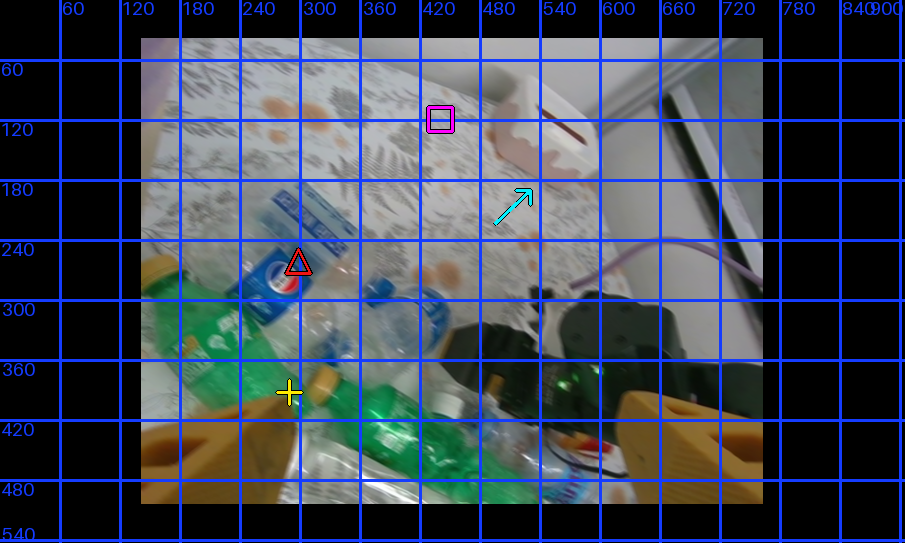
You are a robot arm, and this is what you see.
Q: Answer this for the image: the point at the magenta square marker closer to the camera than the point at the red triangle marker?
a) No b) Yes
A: a
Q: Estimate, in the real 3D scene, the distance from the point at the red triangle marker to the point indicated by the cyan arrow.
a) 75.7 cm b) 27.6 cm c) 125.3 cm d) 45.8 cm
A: d
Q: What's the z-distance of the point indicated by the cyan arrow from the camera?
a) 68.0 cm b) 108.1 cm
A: a
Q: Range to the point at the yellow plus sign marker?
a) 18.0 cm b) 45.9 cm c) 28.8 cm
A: c
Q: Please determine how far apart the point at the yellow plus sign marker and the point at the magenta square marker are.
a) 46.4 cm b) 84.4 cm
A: a
